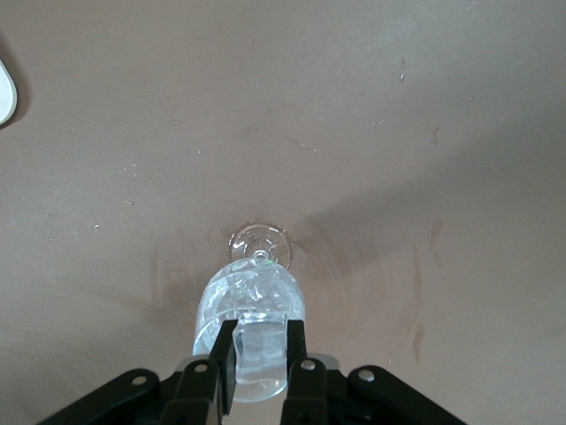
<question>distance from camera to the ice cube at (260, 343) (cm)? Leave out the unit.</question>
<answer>16.7</answer>
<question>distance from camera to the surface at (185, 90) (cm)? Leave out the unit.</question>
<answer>35.6</answer>
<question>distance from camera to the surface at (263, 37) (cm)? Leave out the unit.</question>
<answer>34.6</answer>
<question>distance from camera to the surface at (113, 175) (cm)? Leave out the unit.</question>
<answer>37.3</answer>
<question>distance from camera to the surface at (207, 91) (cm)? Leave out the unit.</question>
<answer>35.7</answer>
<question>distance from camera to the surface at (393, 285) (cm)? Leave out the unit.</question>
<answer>40.2</answer>
